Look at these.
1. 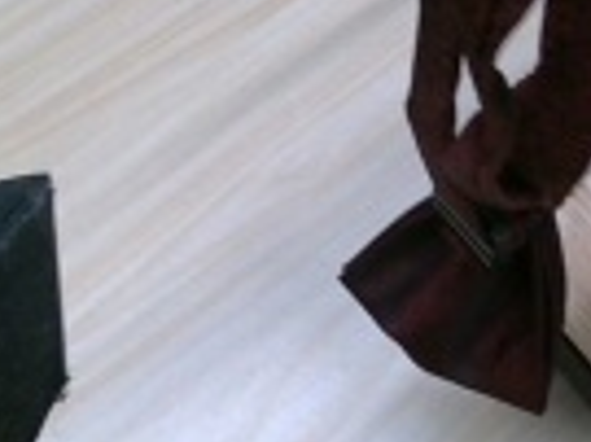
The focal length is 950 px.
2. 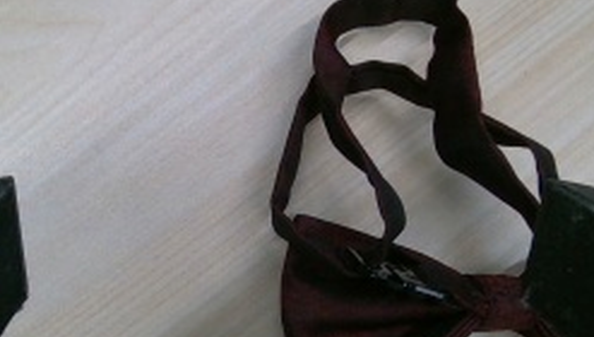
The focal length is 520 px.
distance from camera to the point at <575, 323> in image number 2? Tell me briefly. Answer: 0.09 m or so.
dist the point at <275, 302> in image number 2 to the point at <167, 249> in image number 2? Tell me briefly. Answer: 0.04 m
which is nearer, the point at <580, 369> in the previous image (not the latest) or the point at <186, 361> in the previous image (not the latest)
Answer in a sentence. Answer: The nearer one is the point at <580, 369> in the previous image (not the latest).
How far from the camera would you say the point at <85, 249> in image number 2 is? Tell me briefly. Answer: Looks like 0.15 m.
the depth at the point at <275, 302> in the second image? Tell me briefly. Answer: Depth: 0.16 m.
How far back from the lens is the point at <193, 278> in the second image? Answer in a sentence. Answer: The camera is 0.15 m from the point at <193, 278> in the second image.
